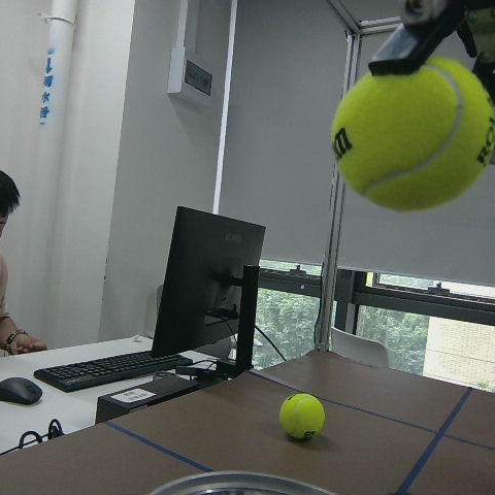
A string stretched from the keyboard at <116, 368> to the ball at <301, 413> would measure 68.4 cm.
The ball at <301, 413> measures 6.7 cm across.
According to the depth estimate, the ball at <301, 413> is 71.9 cm from the camera.
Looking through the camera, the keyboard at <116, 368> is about 126.3 cm away.
